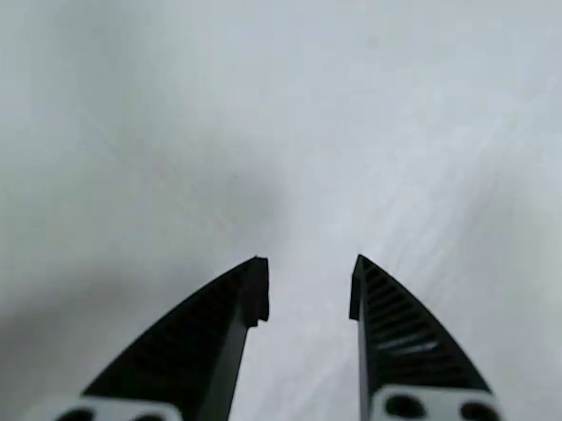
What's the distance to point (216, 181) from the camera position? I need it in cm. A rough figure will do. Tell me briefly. Measured from the camera, point (216, 181) is 19 cm away.
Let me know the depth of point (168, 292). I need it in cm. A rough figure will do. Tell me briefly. In camera coordinates, point (168, 292) has a depth of 17 cm.
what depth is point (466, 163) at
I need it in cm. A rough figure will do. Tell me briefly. The camera is separated from point (466, 163) by 20 cm.
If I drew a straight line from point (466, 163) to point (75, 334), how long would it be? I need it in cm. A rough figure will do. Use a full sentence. The actual distance between point (466, 163) and point (75, 334) is close to 18 cm.
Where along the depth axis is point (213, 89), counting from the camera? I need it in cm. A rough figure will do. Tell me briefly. The range from the camera to point (213, 89) is 20 cm.
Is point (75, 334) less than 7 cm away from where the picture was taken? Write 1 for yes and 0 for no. 0
